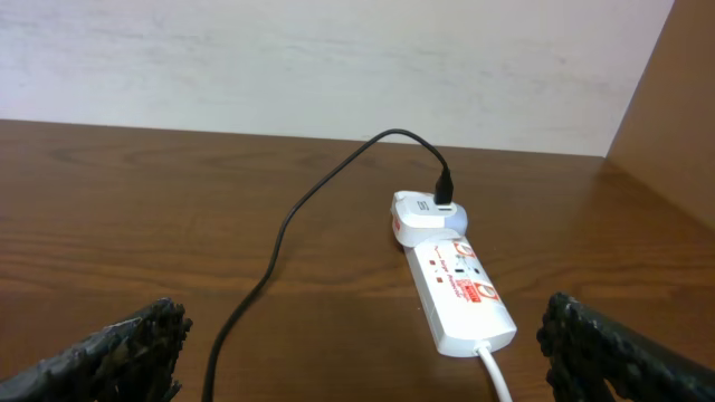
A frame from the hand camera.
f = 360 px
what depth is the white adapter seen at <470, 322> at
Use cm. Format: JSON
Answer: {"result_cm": 27.7}
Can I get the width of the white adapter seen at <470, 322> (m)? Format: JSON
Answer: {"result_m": 0.063}
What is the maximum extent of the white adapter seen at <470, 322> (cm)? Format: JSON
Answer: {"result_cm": 15.1}
